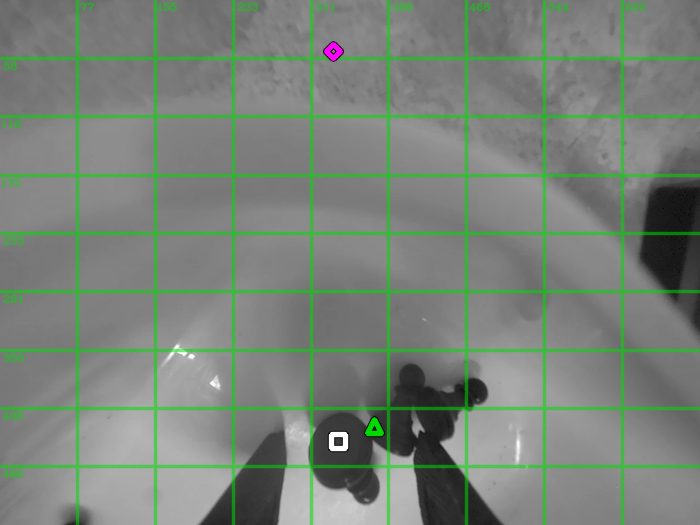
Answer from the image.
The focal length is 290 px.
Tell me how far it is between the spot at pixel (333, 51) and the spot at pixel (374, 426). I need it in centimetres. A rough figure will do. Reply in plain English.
The Euclidean distance from the spot at pixel (333, 51) to the spot at pixel (374, 426) measures 10 cm.
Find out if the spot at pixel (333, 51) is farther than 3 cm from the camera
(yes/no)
yes
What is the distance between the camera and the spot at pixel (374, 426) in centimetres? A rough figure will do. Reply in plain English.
From the lens, the spot at pixel (374, 426) is about 9 cm away.
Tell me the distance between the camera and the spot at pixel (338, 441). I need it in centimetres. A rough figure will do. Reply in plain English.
The spot at pixel (338, 441) appears at a camera distance of 9 cm.
